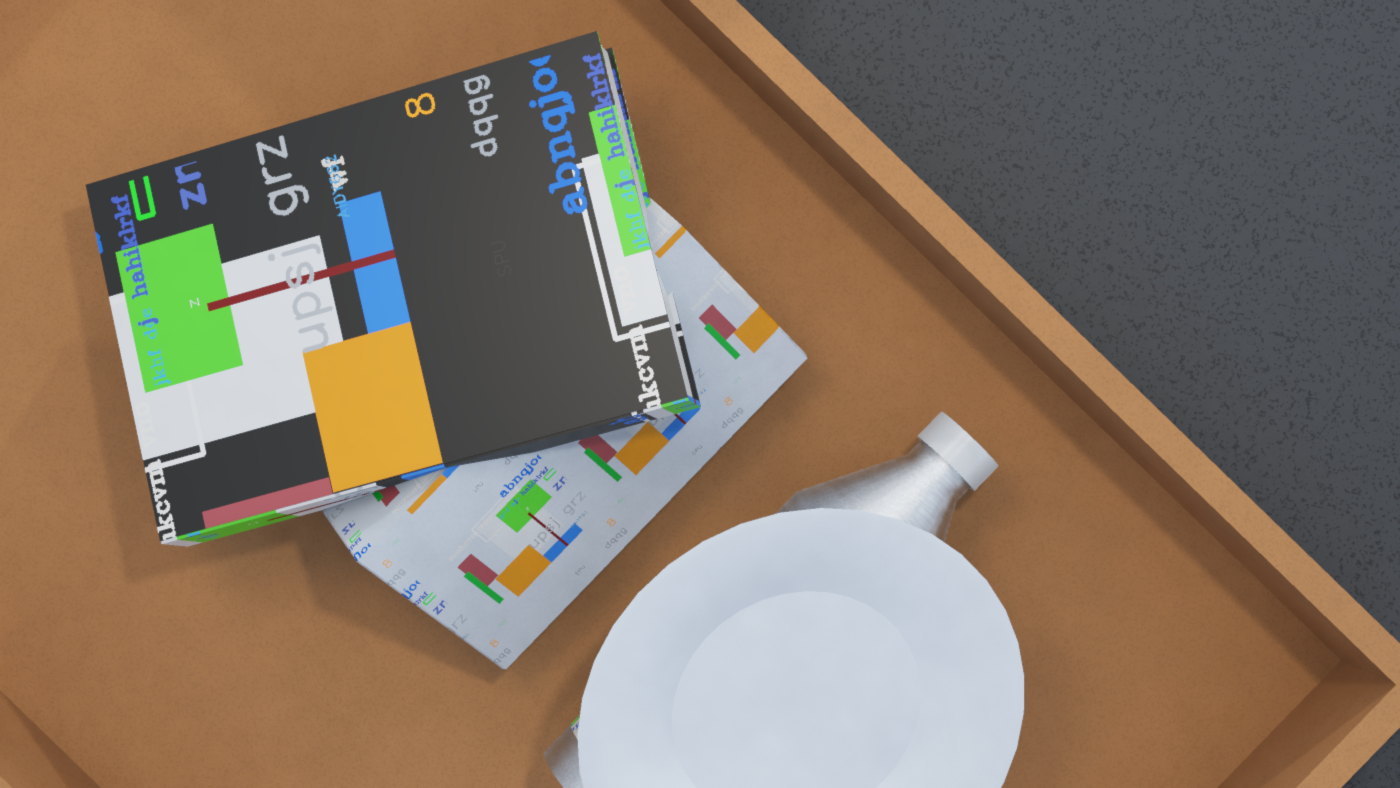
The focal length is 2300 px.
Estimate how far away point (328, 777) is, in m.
0.91
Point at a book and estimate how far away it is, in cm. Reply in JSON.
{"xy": [389, 292], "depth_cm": 82.6}
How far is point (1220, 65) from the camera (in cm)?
90.6
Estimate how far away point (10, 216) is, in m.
0.91
